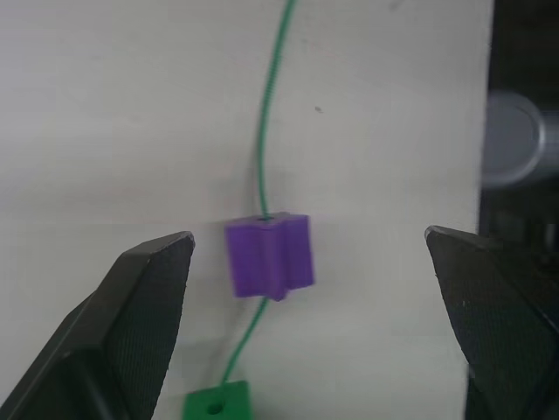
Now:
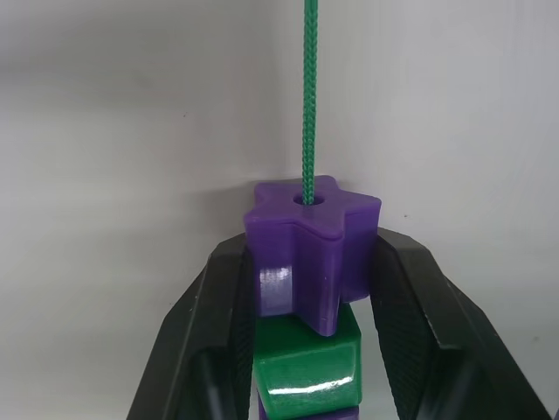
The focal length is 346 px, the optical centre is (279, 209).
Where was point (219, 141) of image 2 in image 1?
[198, 251]
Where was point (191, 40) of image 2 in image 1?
[185, 189]
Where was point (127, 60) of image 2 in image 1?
[143, 199]
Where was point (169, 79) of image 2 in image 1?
[169, 211]
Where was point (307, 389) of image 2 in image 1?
out of view
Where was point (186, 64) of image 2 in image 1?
[180, 202]
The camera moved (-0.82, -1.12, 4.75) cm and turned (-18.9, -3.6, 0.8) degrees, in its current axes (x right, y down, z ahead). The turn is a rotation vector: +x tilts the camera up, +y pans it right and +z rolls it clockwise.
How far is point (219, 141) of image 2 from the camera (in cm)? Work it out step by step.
In image 1: (198, 251)
Lens distortion: small
Corrected for the turn = (198, 251) rotated by (18.9, 3.6, -0.8) degrees = (220, 137)
Parallax in y = 137 - 141 = -4 px, too small to triangulate
Depth ≈ 9.6 cm
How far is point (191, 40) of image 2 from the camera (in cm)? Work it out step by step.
In image 1: (185, 189)
Lens distortion: small
Corrected for the turn = (185, 189) rotated by (18.9, 3.6, -0.8) degrees = (201, 70)
Parallax in y = 70 - 40 = 30 px
Pixels from centre = 70 - 209 = -139 px
Depth = (focal length * move down - pixels from centre * move ahead) / parallax = (346 * (-1.12) - (-139) * 4.75) / 30 = (-387.52 - (-660.25)) / 30 = 272.73 / 30 = 9.1 cm
